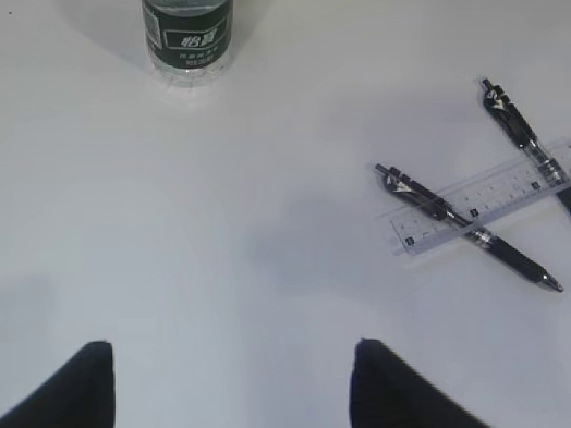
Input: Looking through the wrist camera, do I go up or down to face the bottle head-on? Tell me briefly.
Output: Should be up.
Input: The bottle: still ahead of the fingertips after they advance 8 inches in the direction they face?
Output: yes
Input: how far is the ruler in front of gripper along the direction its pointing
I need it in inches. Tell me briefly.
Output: Roughly 10.8 inches ahead of the tips.
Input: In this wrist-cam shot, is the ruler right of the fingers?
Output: yes
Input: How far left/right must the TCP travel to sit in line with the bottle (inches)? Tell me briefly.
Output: Looks like 1.0 inches to the left.
